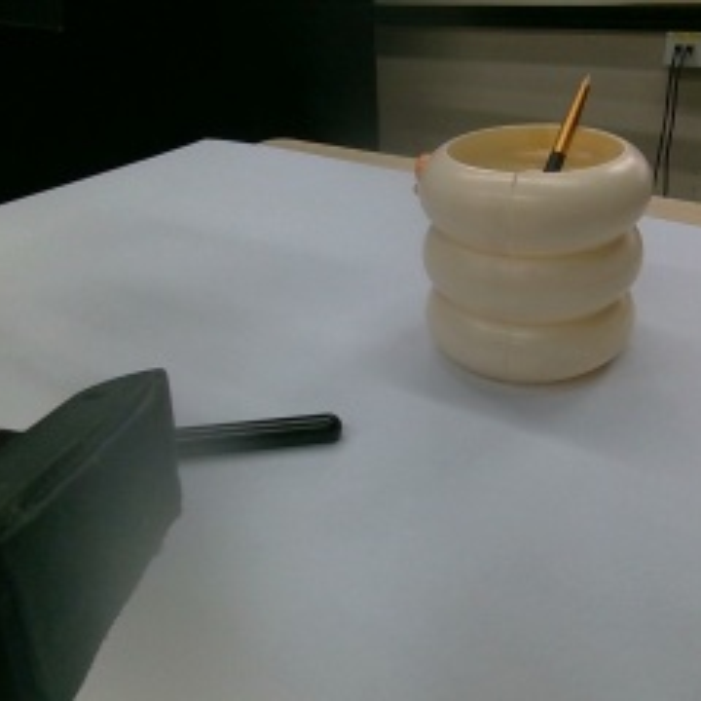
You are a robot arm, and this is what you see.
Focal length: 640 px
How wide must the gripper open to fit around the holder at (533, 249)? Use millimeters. Roughly 95 mm
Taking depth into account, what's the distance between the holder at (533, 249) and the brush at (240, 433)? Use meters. Roughly 0.143 m
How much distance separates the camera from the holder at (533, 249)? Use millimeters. Roughly 255 mm
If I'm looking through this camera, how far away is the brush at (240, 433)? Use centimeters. Roughly 26.6 cm
